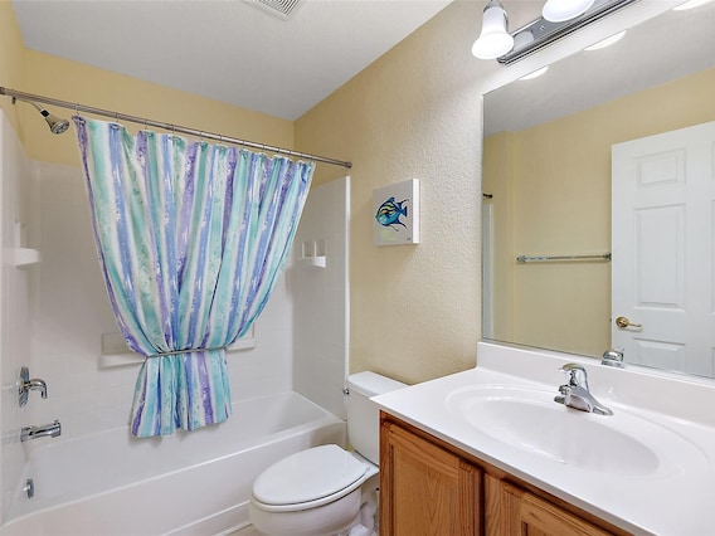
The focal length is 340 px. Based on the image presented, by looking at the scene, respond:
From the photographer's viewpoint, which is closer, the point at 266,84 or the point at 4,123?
the point at 4,123

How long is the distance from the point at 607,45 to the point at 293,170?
4.61 feet

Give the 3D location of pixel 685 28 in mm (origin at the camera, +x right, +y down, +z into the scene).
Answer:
(868, -634, 884)

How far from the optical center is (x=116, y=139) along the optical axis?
145 centimetres

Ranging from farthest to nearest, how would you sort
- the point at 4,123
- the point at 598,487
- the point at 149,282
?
the point at 149,282 > the point at 4,123 > the point at 598,487

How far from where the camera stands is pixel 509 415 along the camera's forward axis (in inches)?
40.5

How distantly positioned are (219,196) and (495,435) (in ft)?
5.14

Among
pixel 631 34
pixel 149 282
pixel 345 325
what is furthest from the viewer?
pixel 345 325

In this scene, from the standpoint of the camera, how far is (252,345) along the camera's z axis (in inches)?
96.7

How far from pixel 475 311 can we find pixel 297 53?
5.21 ft

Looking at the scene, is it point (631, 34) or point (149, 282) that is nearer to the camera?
point (631, 34)

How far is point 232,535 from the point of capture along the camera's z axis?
1672 mm

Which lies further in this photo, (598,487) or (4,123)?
(4,123)

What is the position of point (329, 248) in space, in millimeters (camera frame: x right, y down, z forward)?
(-186, -129, 2257)

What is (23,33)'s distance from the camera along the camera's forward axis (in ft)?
5.51

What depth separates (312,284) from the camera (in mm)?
2433

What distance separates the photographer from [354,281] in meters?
2.04

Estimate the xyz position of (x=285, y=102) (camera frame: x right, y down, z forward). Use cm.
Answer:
(-50, -115, 236)

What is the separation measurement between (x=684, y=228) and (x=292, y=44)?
70.3 inches

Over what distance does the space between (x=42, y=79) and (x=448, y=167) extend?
86.4 inches

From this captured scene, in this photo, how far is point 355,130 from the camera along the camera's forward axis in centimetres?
201

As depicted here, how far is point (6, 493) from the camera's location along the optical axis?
1.28m

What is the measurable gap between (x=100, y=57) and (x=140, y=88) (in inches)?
9.8
